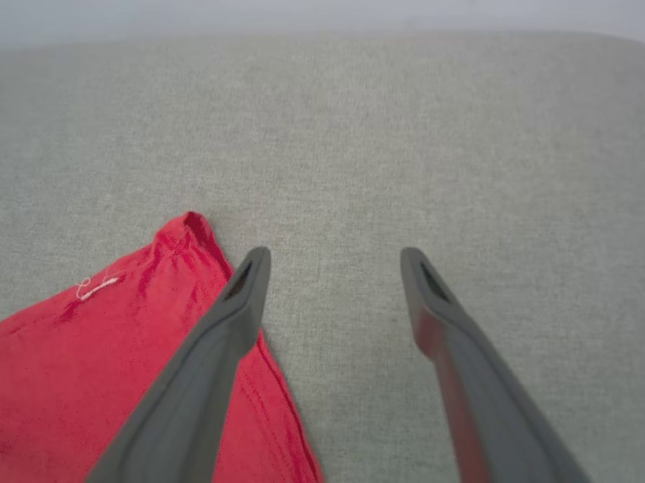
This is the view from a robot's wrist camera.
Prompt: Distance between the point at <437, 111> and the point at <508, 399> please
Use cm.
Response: About 23.4cm

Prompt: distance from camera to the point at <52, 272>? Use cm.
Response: About 21.6cm

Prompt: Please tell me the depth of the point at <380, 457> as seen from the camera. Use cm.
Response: About 16.4cm

